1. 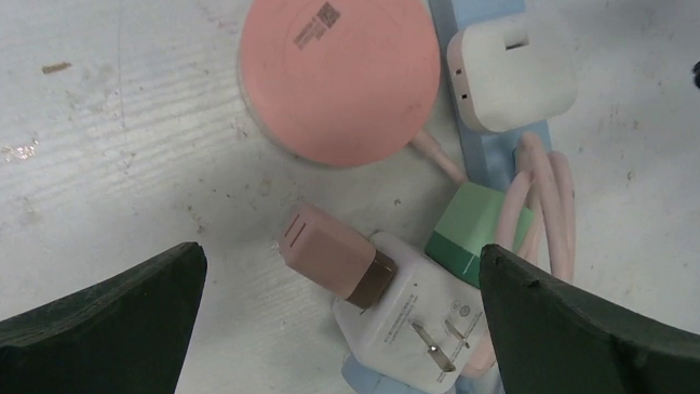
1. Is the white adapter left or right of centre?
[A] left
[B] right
[B] right
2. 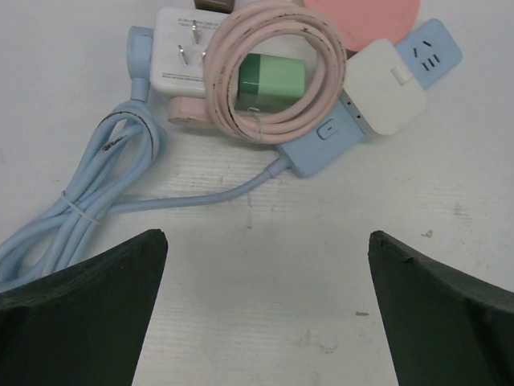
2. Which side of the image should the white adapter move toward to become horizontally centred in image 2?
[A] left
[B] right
[A] left
